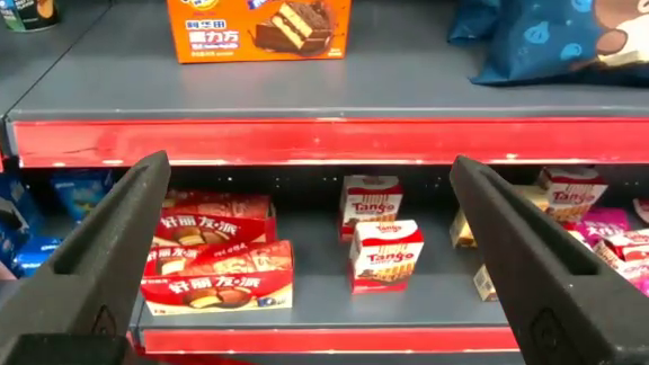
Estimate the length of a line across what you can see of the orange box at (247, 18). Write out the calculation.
Actual size ≈ 17.1 cm
Opposite edges: (170, 18), (349, 18)
Size in pixels = 349 - 170 = 179 px
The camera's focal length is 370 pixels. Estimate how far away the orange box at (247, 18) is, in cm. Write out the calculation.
Distance from the camera = focal length · actual size / size in pixels = 370 · 17.1 / 179 = 35.3 cm
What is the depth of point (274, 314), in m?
0.60
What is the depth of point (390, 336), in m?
0.61
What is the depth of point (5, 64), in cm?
37.6
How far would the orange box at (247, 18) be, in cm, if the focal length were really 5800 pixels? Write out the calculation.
Distance from the camera = focal length · actual size / size in pixels = 5800 · 17.1 / 179 = 554.1 cm
